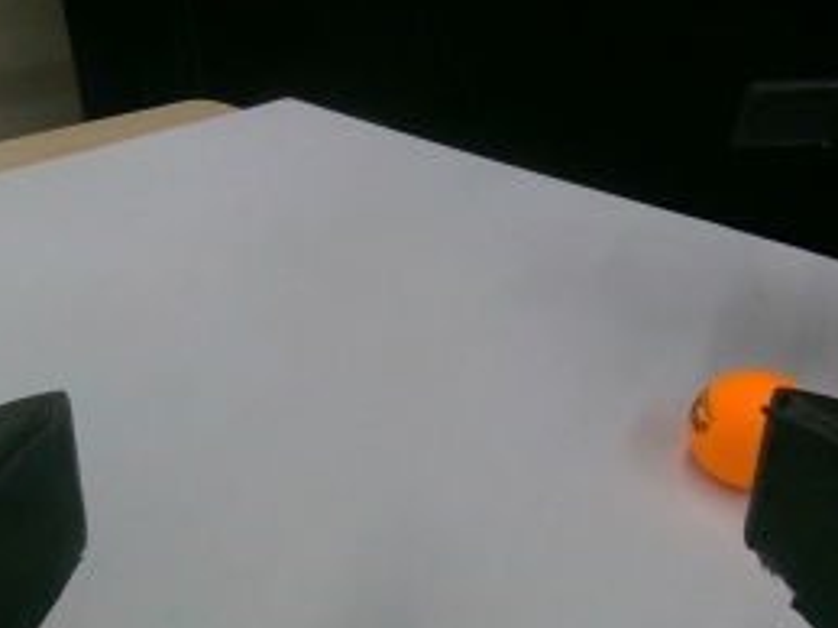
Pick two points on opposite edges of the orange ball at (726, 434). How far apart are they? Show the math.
Actual size ≈ 3.9 cm
Endpoints: (710, 473), (755, 369)
Size in the image = sqrt((755 - 710)^2 + (473 - 369)^2) = 113 px
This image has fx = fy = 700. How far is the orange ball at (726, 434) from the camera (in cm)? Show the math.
Depth = focal length * actual size / size in the image = 700 * 3.9 / 113 = 24.2 cm
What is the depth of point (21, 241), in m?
0.342
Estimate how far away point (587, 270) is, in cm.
37.3
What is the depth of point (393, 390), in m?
0.273
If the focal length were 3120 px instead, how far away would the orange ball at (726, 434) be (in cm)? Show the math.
Depth = focal length * actual size / size in the image = 3120 * 3.9 / 113 = 107.7 cm
